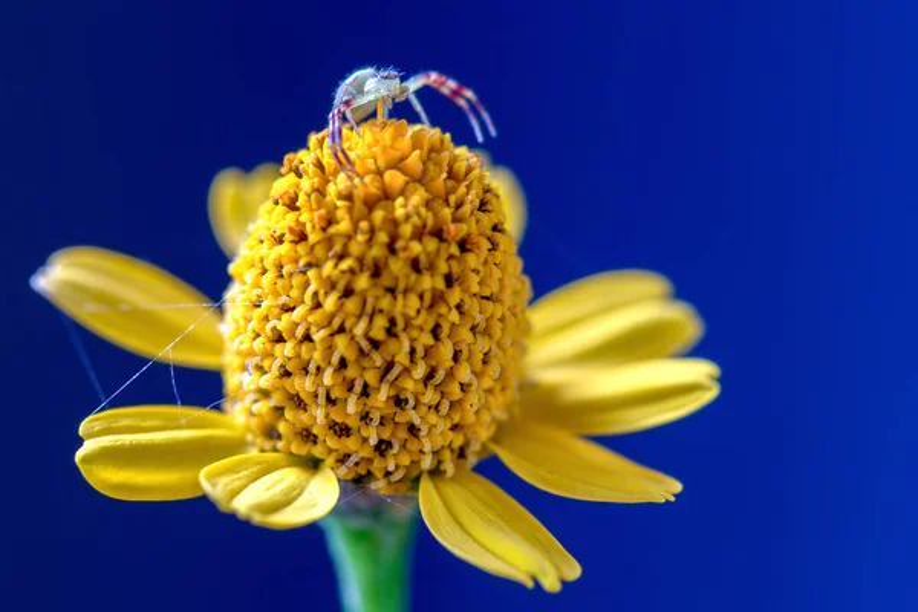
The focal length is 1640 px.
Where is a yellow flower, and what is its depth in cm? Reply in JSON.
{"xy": [387, 355], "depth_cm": 4.4}
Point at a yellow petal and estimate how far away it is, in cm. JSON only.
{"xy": [620, 395], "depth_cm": 4.9}
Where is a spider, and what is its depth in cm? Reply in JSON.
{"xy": [389, 94], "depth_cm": 4.4}
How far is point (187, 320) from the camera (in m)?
0.051
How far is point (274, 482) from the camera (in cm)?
4.4
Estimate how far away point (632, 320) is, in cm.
5.3
